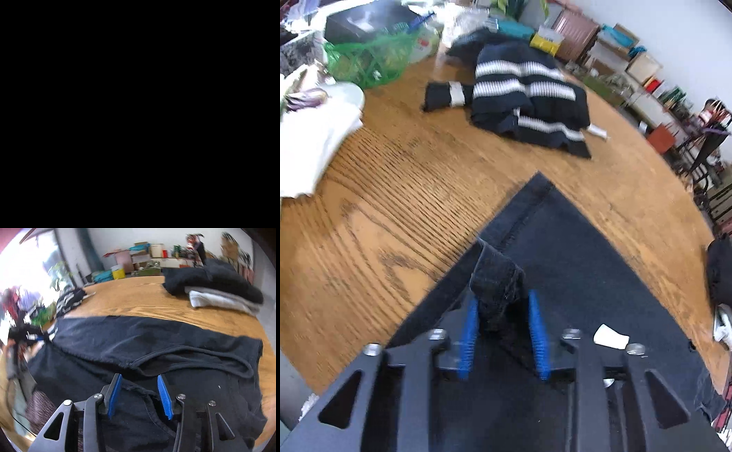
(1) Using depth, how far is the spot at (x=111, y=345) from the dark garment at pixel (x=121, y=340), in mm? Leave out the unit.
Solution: 20
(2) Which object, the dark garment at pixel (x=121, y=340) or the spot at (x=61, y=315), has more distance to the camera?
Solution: spot at (x=61, y=315)
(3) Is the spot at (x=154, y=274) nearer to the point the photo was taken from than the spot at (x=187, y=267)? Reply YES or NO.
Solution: NO.
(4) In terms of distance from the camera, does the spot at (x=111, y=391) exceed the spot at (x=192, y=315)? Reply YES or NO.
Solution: NO.
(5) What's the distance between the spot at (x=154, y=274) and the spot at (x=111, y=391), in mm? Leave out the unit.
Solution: 2197
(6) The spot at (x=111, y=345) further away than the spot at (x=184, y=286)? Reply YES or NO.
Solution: NO.
